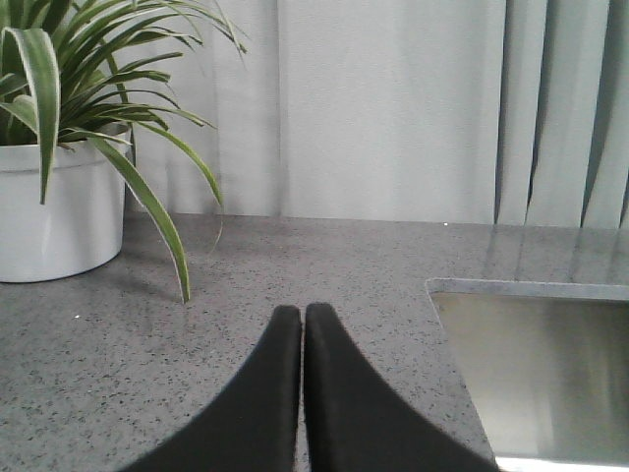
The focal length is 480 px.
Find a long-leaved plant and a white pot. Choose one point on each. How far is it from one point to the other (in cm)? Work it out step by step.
Long-leaved plant: pixel (88, 69), depth: about 48.1 cm
White pot: pixel (54, 211), depth: about 45.7 cm
Difference across the image: about 14.3 cm
Depth difference = 48.1 - 45.7 = 2.4 cm
Distance = sqrt(difference across the image^2 + depth difference^2) = sqrt(14.3^2 + 2.4^2) = 14.5 cm
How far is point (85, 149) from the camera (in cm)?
46.5
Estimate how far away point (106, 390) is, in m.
0.317
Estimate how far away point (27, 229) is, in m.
0.451
